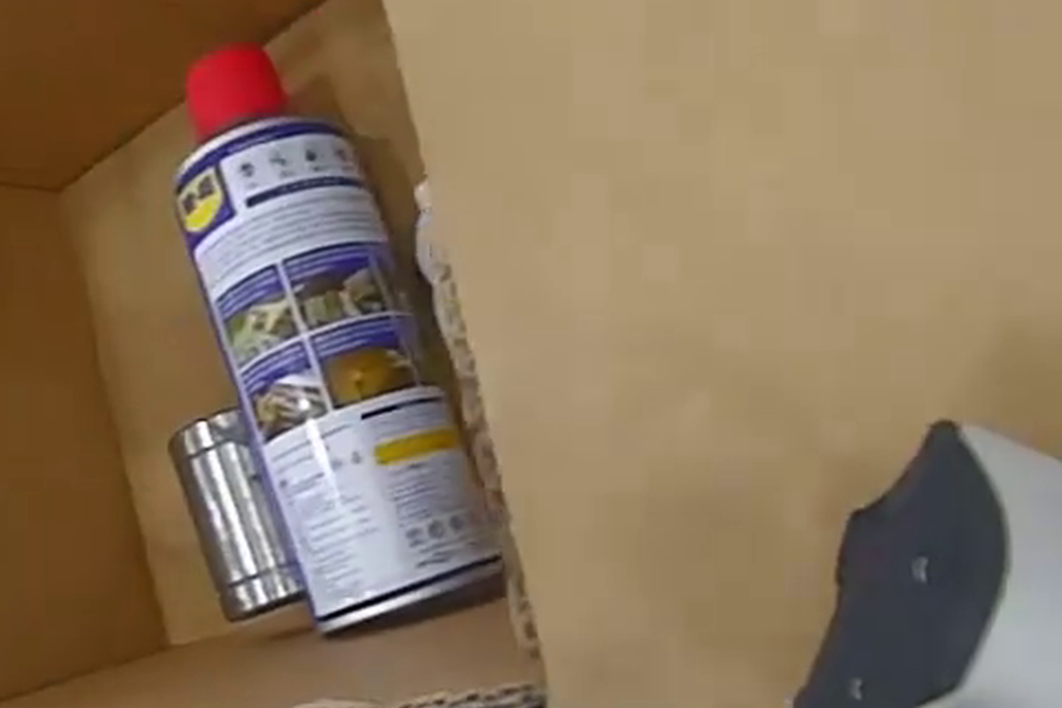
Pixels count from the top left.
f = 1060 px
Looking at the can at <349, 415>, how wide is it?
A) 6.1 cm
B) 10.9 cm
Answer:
A)
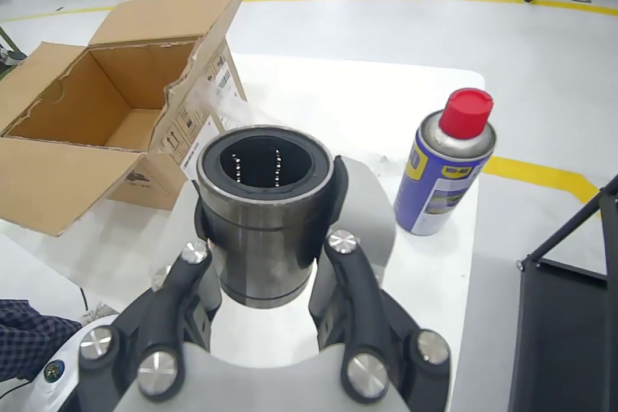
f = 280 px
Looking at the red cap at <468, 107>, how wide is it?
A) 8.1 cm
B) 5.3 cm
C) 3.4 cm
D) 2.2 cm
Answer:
C)
